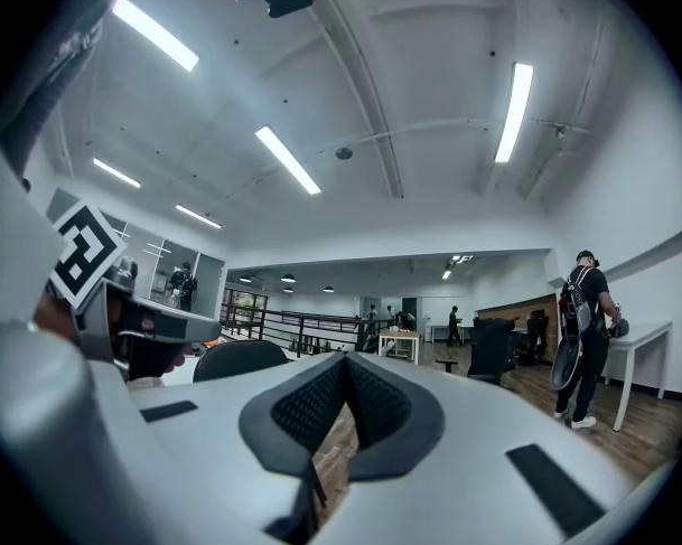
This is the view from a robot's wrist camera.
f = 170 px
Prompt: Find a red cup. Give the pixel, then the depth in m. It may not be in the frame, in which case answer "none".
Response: none

Prompt: Locate any backrest with one point. It may not be in the frame, in which case answer "none".
Response: x=239, y=359

Prompt: Identify whichever of pixel x=368, y=152 and pixel x=399, y=140 lies farther from the camera.
Response: pixel x=368, y=152

